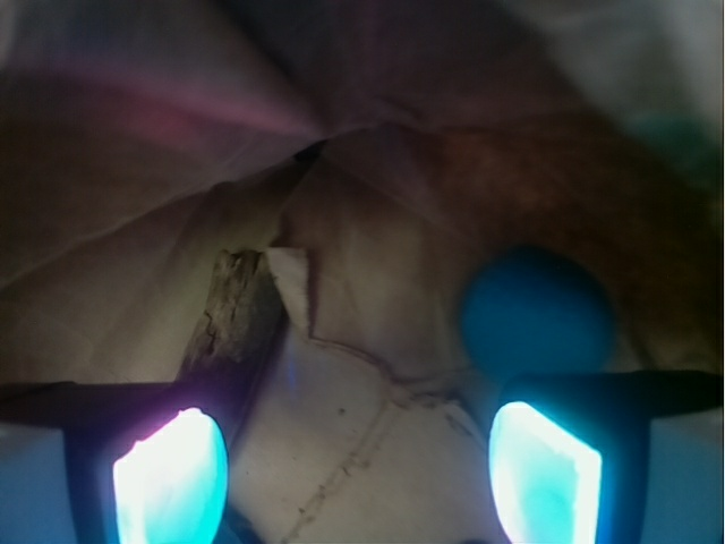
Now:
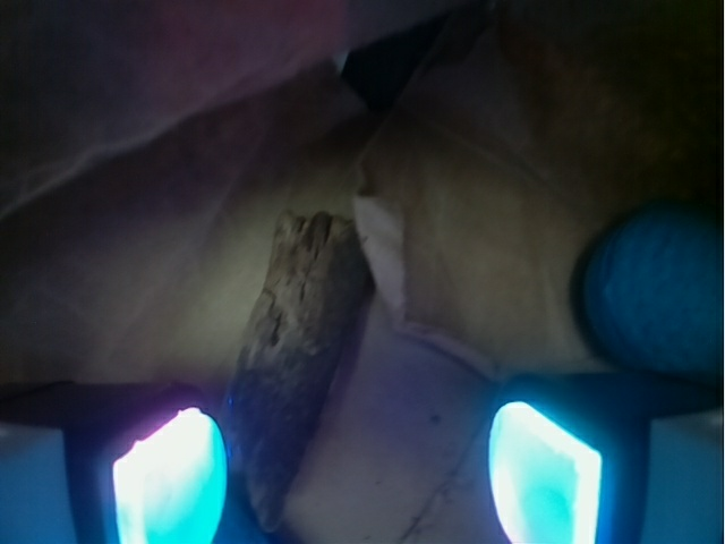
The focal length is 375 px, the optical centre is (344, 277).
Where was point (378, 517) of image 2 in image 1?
[294, 484]
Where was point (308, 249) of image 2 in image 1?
[239, 281]
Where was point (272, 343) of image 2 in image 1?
[208, 353]
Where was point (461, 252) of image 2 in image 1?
[367, 280]
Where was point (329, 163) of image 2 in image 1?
[261, 207]
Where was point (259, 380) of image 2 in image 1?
[199, 379]
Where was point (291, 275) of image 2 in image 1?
[224, 302]
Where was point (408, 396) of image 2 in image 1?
[320, 393]
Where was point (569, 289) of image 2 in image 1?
[455, 313]
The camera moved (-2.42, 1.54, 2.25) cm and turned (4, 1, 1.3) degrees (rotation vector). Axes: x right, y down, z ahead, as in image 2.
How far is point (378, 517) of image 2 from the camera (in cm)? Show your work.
Match in image 1: (294, 484)
Lens distortion: too large to triangulate
Estimated depth ≈ 8.6 cm
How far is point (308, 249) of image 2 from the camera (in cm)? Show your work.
Match in image 1: (239, 281)
Lens distortion: small
Without the rotation = (239, 281) rotated by (-4, -1, -1.3) degrees = (232, 310)
Parallax in x = 232 - 308 = -76 px
Pixels from centre = 232 - 344 = -112 px
Depth = (focal length * move right - pixels from centre * move ahead) / parallax = (375 * (-2.42) - (-112) * 2.25) / (-76) = (-907.5 - (-252)) / (-76) = -655.5 / (-76) = 8.6 cm
